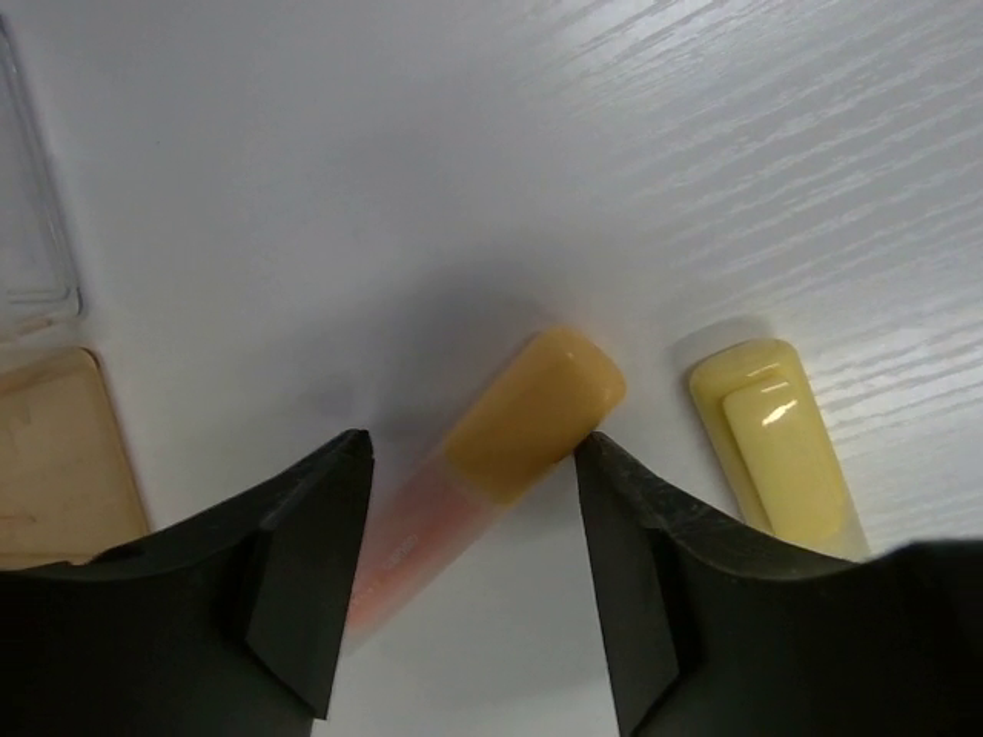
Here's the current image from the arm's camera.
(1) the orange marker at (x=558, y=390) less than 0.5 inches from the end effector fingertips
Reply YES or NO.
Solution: NO
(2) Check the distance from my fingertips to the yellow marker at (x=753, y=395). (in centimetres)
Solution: 6.6 centimetres
